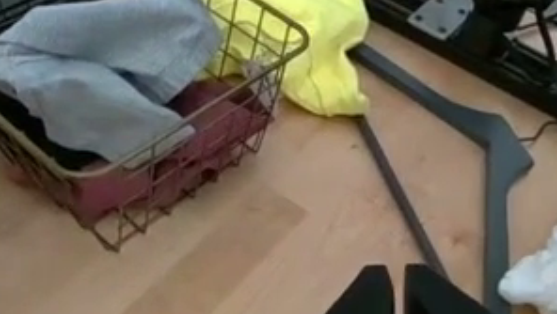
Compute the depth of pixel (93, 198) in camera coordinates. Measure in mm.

471 millimeters

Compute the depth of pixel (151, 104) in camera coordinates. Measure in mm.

463 millimeters

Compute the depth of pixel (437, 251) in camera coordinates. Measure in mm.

500 millimeters

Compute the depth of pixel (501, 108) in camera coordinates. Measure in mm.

637 millimeters

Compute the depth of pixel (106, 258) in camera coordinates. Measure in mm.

464 millimeters

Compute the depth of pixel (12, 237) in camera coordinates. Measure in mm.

467 millimeters

